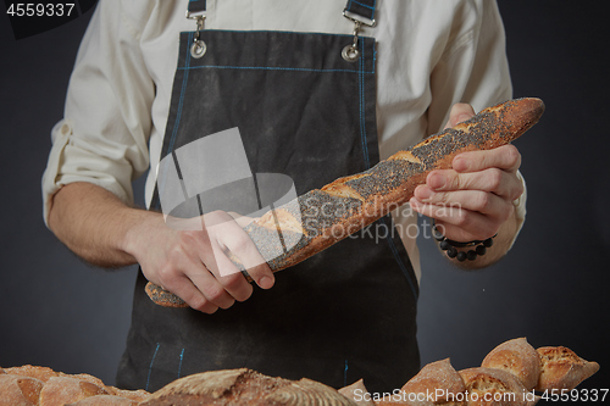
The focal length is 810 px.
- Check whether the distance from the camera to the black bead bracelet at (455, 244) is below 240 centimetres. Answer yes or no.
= Yes
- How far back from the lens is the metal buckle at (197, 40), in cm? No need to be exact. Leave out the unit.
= 109
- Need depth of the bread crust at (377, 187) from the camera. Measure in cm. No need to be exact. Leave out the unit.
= 89
